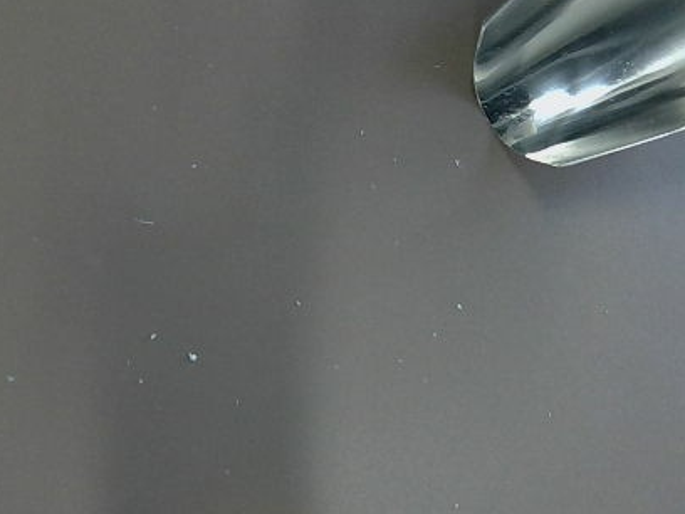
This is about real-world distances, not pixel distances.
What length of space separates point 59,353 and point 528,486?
212mm

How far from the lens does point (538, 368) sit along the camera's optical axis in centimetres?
33.8

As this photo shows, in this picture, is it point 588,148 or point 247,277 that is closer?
point 588,148

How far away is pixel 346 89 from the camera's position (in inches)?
13.33

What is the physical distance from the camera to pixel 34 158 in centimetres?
34.7

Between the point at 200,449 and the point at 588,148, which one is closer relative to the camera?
the point at 588,148

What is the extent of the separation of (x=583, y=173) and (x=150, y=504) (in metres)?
0.238

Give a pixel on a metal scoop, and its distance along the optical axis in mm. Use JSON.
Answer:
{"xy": [662, 5], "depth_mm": 303}

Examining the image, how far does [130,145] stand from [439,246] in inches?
5.59

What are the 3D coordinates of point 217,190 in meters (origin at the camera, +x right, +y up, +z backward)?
(-0.054, 0.029, -0.343)

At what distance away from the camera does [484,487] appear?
34.1 cm

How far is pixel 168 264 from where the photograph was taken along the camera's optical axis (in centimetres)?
34.6

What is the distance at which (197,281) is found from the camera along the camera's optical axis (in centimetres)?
34.5

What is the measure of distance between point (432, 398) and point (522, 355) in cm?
4.4

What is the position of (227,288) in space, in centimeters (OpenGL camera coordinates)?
(-5.0, -1.3, -34.5)

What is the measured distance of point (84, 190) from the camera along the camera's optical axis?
0.346m

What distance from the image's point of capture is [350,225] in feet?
1.117
